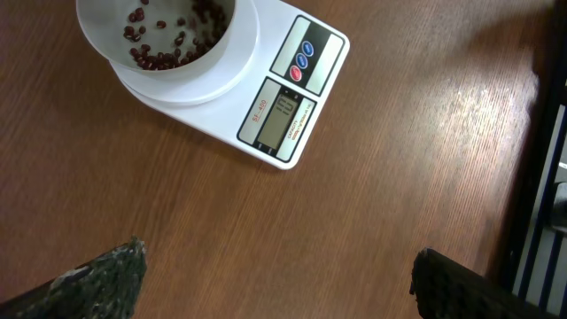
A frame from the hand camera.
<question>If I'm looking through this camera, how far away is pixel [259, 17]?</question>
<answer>0.284 m</answer>
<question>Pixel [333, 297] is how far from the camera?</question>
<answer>0.272 m</answer>
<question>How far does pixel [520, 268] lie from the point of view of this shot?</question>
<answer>0.264 m</answer>
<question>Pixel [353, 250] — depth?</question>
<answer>0.279 m</answer>
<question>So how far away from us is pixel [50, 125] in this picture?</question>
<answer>0.286 m</answer>
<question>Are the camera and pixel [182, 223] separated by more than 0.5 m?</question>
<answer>no</answer>
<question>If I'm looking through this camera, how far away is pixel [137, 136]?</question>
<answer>0.287 m</answer>
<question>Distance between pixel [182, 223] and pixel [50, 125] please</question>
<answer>0.168 m</answer>
